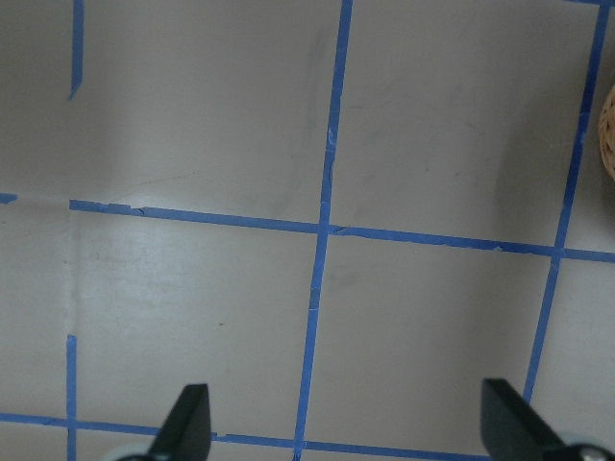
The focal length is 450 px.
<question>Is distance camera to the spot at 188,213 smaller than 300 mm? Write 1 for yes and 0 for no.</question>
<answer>0</answer>
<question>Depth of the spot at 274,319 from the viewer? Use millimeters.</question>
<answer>456 mm</answer>
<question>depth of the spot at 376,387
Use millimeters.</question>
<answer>470 mm</answer>
